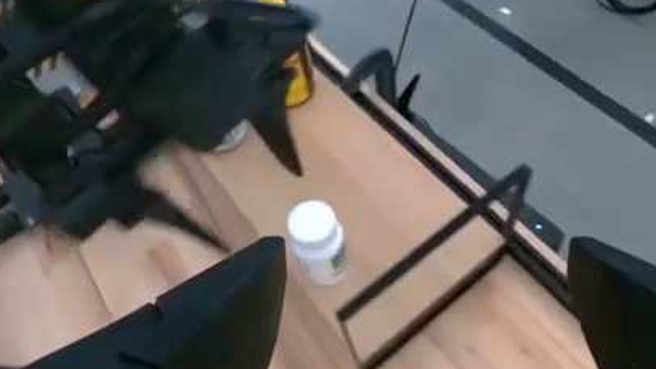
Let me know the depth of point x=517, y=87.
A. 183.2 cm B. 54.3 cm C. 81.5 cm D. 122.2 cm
A. 183.2 cm
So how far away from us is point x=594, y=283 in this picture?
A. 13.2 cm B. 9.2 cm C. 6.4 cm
B. 9.2 cm
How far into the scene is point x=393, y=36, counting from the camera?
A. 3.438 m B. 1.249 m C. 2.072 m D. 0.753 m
C. 2.072 m
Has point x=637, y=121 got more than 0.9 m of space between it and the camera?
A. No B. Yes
B. Yes
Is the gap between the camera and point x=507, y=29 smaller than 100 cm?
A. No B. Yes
A. No
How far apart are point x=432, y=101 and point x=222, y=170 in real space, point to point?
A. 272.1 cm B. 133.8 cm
B. 133.8 cm
